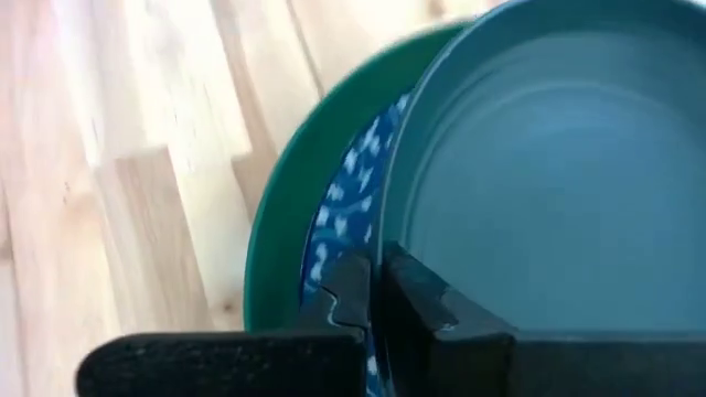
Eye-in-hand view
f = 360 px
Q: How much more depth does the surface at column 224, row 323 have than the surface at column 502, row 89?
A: 1.5 in
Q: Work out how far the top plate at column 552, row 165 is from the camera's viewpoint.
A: 5.7 in
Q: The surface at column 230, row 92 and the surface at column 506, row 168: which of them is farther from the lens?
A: the surface at column 230, row 92
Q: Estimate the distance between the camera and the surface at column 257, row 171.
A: 7.4 in
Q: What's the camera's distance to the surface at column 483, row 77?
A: 5.2 in
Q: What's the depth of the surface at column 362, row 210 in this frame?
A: 5.6 in
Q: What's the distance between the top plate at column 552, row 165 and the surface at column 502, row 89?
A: 1.5 in
